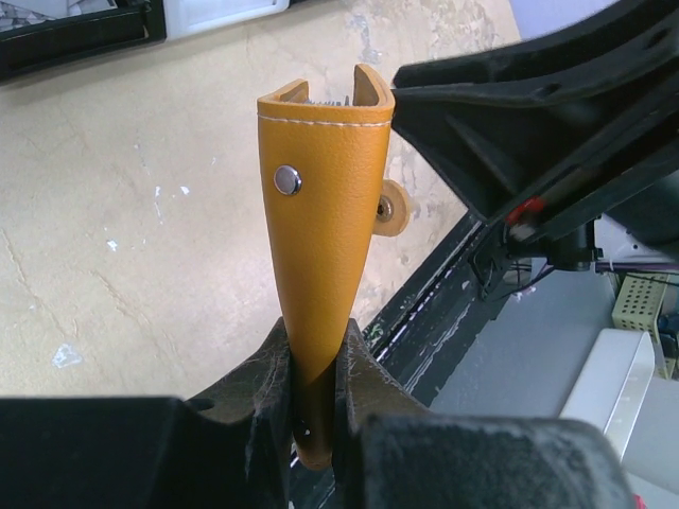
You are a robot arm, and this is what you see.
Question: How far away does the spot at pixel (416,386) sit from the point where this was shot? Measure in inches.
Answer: 20.3 inches

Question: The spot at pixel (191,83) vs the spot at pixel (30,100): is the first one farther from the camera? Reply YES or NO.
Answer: YES

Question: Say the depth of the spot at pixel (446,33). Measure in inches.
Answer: 22.1 inches

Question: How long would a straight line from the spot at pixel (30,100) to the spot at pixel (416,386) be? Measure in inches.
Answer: 18.5 inches

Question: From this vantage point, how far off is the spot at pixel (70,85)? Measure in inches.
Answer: 11.5 inches

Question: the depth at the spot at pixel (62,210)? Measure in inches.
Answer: 11.4 inches

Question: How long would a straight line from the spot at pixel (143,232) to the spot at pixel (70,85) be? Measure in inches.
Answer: 4.5 inches

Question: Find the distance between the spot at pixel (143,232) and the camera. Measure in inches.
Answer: 12.7 inches

